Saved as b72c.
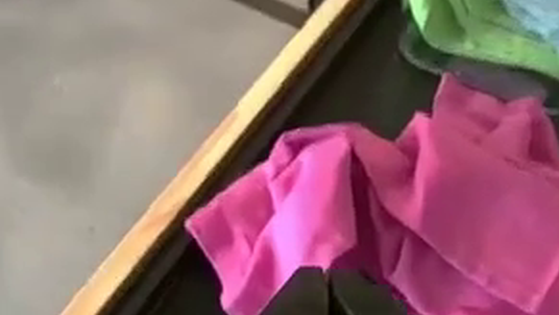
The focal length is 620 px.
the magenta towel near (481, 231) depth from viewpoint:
353 millimeters
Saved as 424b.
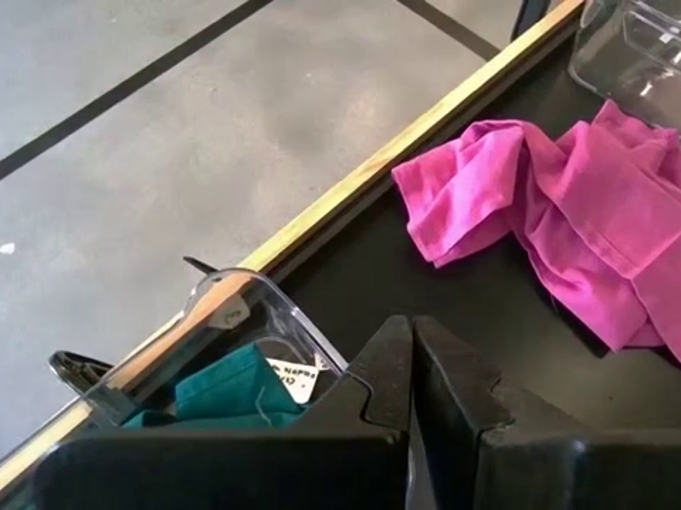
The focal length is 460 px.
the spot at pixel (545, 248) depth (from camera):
347 millimeters
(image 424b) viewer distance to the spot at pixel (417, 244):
364 millimeters
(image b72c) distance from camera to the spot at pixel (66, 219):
1395 millimeters
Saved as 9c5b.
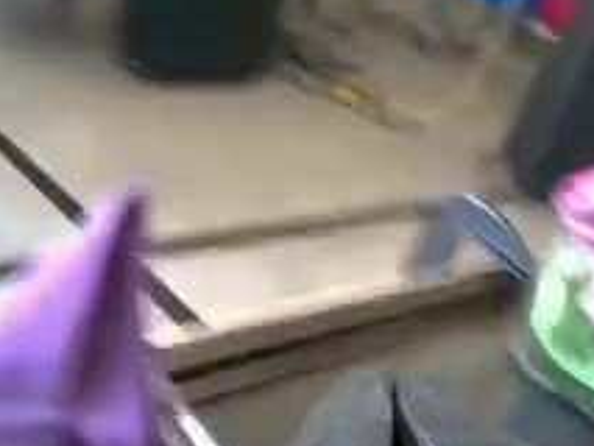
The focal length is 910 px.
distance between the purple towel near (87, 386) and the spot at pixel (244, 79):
3768 millimeters
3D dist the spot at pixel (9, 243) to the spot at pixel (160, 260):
380 millimeters
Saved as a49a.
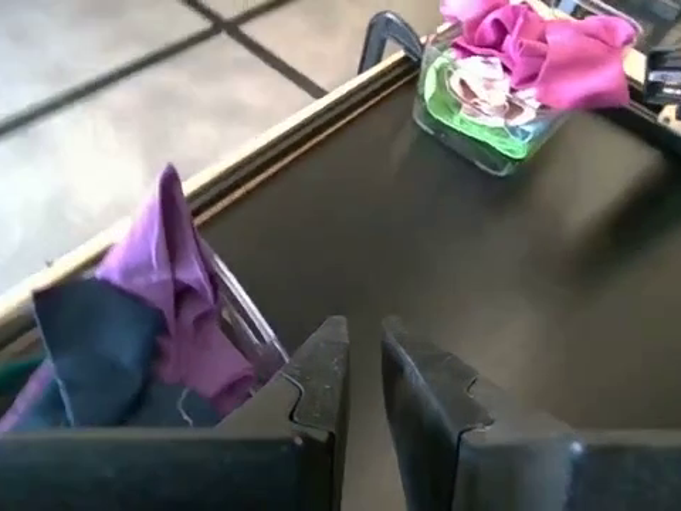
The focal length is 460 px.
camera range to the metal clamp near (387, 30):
629 millimeters
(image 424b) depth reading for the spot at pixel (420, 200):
385 millimeters
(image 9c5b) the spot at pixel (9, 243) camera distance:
2244 millimeters
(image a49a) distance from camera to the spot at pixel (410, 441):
84 millimeters
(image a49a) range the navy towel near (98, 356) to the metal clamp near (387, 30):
551 millimeters
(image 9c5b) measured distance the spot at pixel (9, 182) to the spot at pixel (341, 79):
2118 millimeters
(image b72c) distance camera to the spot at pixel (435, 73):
481 millimeters
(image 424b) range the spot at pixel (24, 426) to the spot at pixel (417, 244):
1332 millimeters
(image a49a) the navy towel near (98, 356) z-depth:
288 millimeters
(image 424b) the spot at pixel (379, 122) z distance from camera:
1527 millimeters
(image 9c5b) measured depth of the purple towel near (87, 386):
267 millimeters
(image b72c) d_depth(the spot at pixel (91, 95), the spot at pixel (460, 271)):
1256 millimeters
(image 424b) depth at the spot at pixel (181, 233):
1437 millimeters
